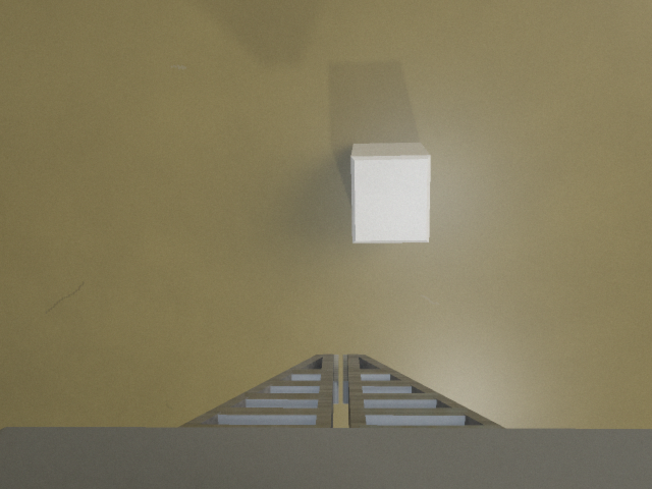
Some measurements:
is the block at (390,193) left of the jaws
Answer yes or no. No.
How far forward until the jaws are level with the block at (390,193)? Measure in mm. 61 millimetres ahead.
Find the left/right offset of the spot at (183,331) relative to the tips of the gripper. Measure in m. Just about 0.071 metres to the left.
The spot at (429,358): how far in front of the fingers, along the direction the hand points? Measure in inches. Estimated 4.2 inches.
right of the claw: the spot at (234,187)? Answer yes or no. No.
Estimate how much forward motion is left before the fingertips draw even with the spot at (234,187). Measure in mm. Something like 107 millimetres.
